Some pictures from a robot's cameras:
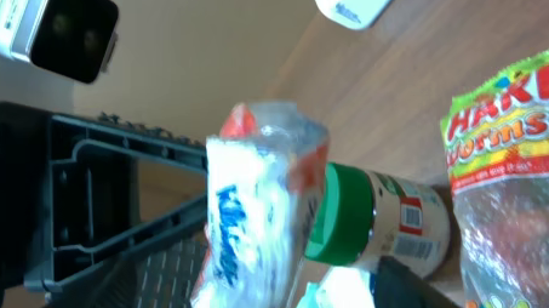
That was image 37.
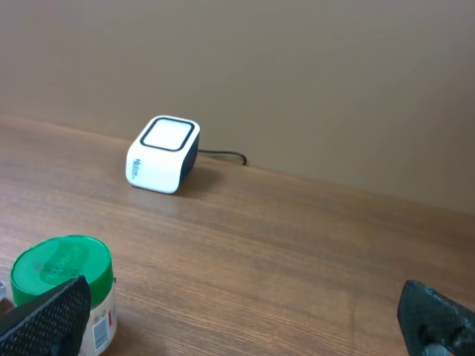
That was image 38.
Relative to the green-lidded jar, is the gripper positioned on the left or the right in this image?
right
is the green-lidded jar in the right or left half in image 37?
right
